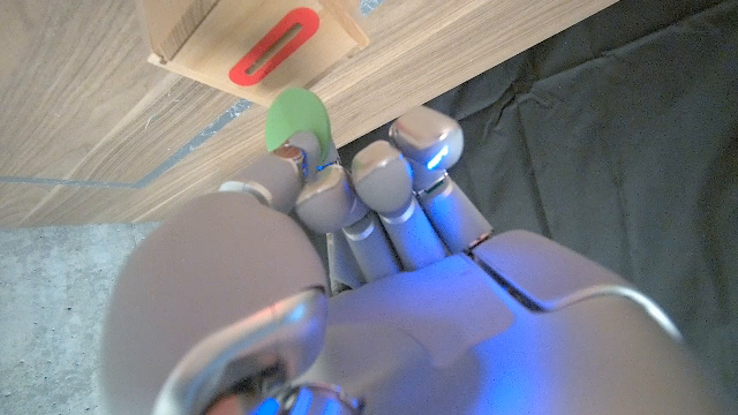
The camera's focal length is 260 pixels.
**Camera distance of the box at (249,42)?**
~0.137 meters.

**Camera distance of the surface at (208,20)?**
~0.118 meters.

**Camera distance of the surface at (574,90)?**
~0.414 meters.

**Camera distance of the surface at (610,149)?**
~0.403 meters.

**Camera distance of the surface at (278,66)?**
~0.160 meters.

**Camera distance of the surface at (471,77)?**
~0.447 meters.

